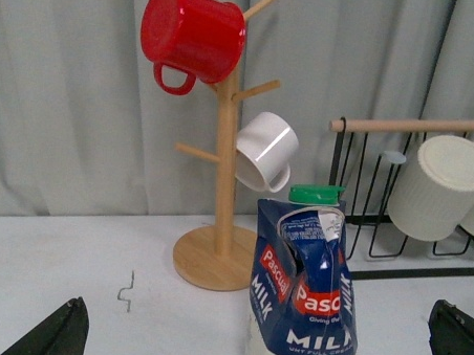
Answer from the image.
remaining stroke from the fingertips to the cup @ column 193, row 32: 29.0 centimetres.
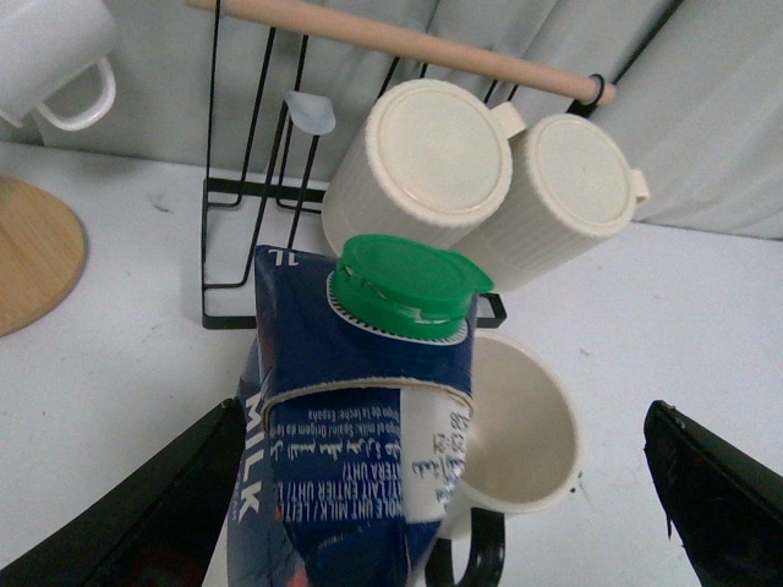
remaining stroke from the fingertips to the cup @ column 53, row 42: 16.0 centimetres.
